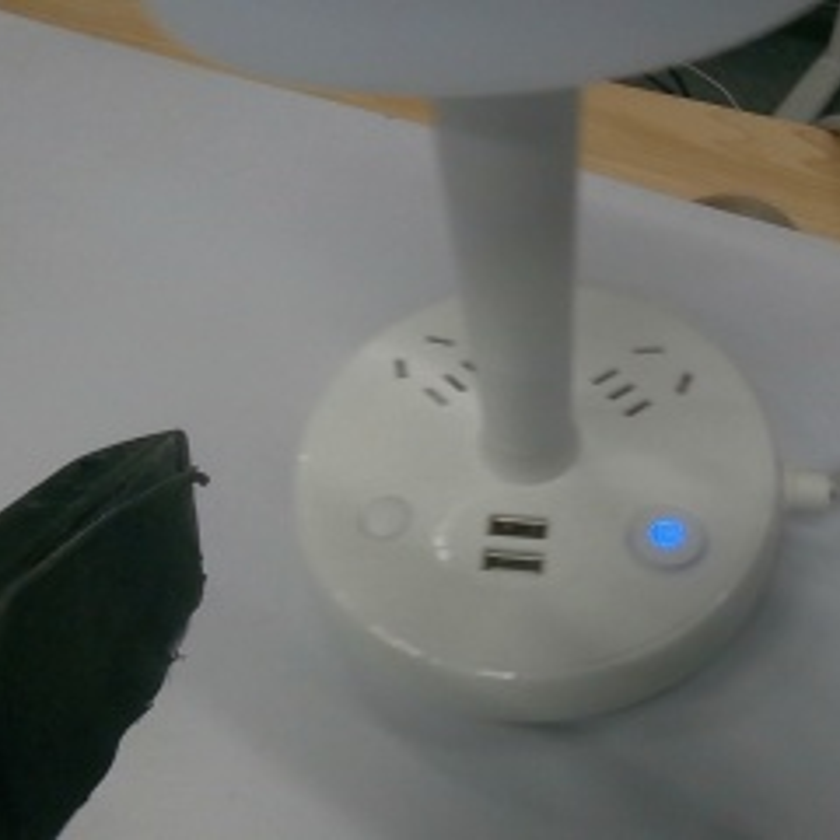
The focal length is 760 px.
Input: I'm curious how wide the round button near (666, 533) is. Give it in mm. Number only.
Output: 16
